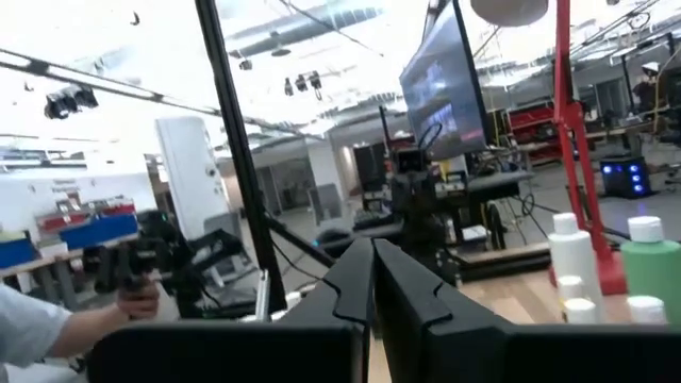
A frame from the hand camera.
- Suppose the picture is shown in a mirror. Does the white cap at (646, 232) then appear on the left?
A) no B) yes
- B
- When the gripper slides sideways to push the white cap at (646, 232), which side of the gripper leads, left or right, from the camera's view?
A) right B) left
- A
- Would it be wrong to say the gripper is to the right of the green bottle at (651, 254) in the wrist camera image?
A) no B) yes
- B
